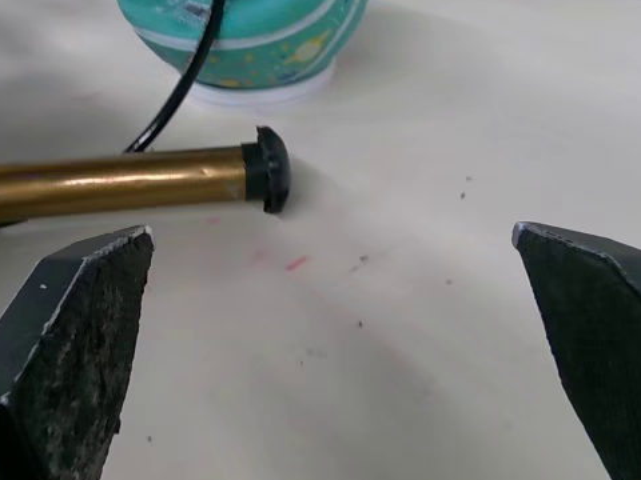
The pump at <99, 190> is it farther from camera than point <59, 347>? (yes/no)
yes
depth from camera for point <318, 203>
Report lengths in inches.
10.6 in
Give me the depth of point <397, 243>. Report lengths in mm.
245 mm
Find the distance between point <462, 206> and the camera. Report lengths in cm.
25.9 cm
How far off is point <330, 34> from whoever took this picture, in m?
0.305 m
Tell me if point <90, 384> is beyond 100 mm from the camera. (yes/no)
no
